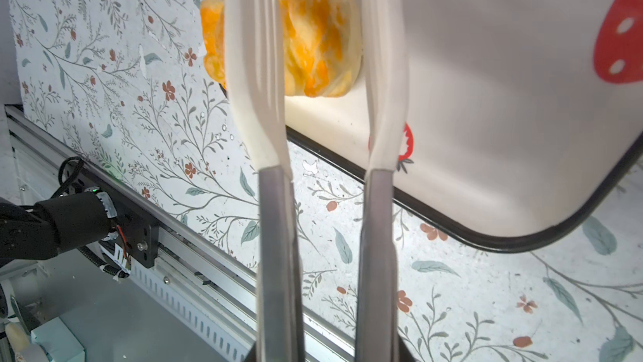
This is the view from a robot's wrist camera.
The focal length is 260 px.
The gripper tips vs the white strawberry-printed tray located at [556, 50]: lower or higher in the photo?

lower

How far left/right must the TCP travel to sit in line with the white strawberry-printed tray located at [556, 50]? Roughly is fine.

12 cm right

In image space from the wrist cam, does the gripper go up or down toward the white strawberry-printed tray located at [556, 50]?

up

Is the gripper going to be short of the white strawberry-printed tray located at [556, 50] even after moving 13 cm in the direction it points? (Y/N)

N

